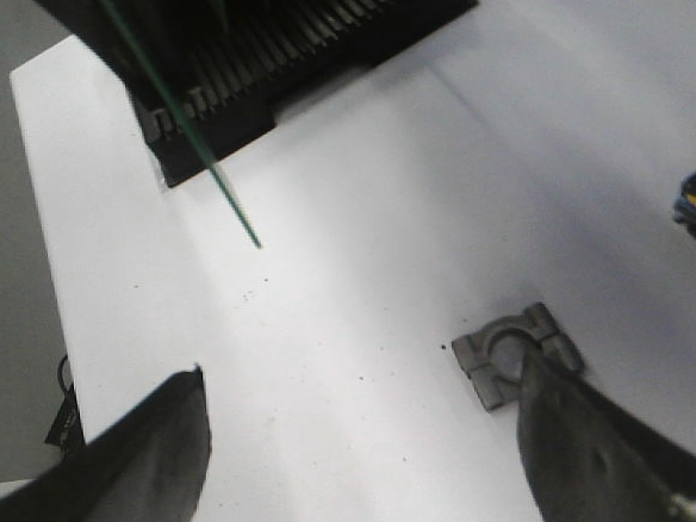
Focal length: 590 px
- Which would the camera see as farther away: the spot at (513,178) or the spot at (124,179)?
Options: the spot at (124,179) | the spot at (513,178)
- the spot at (124,179)
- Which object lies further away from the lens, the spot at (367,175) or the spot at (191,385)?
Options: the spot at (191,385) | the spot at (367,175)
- the spot at (367,175)
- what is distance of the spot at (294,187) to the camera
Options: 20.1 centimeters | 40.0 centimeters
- 40.0 centimeters
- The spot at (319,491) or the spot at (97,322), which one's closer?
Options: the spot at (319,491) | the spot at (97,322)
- the spot at (319,491)
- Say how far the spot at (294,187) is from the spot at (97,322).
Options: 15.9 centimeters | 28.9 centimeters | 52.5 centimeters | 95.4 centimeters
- 15.9 centimeters
